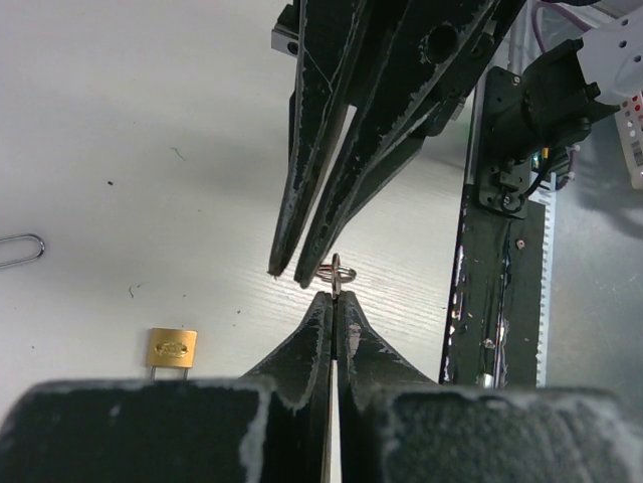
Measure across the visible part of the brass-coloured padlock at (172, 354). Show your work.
Actual span ≈ 3.6 cm
Opposite edges: (148, 353), (193, 356)
Span in pixels = √((193 - 148)² + (356 - 353)²) = 45 px
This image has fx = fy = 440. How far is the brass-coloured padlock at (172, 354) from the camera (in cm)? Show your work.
Distance from the camera = focal length × actual span / span in pixels = 440 × 3.6 / 45 = 35.2 cm
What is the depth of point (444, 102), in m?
0.15
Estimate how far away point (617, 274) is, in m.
0.56
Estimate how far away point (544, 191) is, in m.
0.55
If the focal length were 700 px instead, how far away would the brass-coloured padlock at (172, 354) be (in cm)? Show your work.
Distance from the camera = focal length × actual span / span in pixels = 700 × 3.6 / 45 = 56.0 cm
